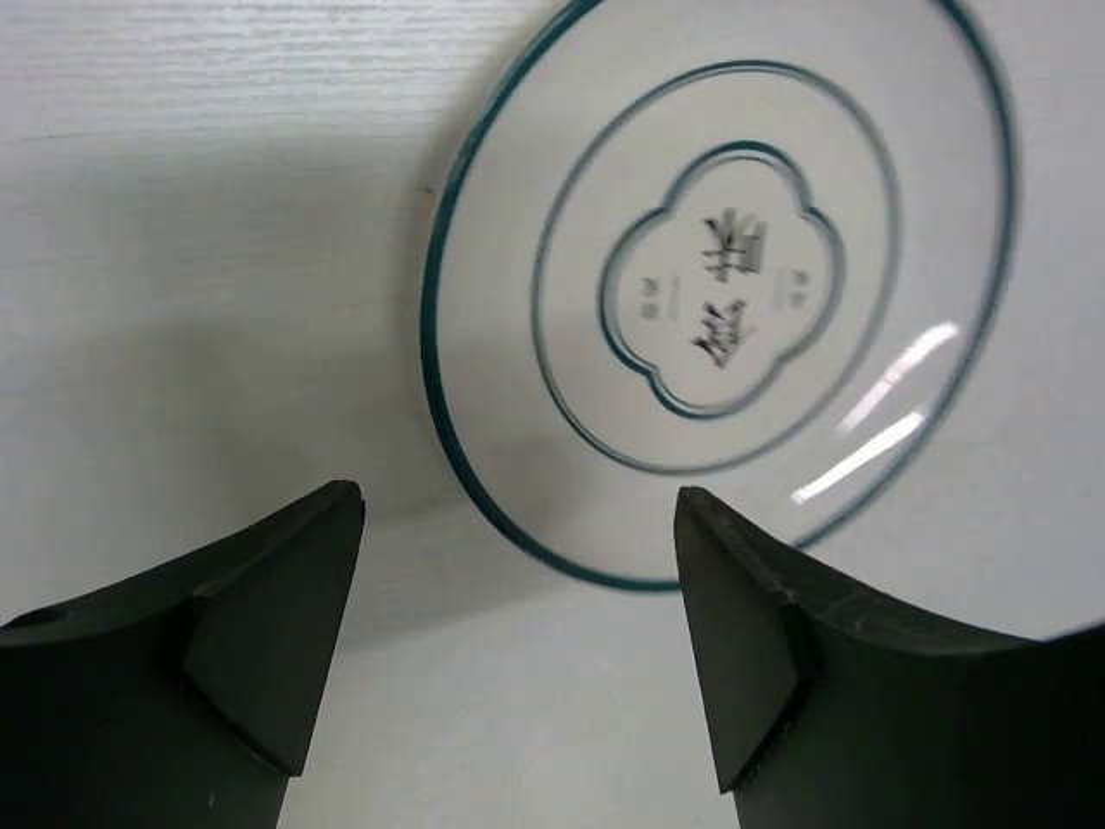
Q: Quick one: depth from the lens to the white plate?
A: about 20.1 cm
